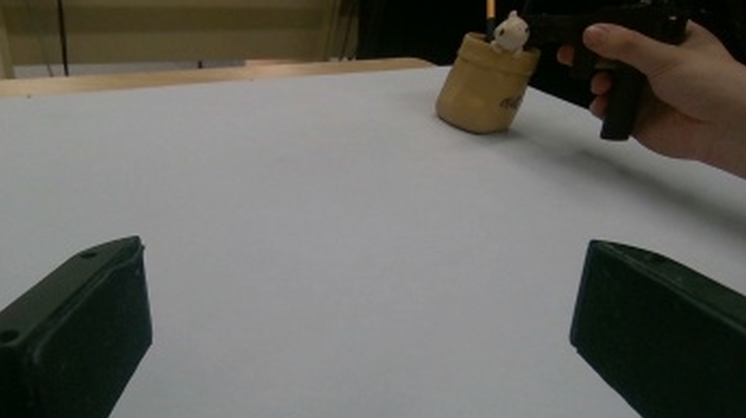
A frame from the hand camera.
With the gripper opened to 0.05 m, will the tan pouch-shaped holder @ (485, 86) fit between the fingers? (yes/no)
No.

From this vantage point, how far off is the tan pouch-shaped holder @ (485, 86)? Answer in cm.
42.5 cm.

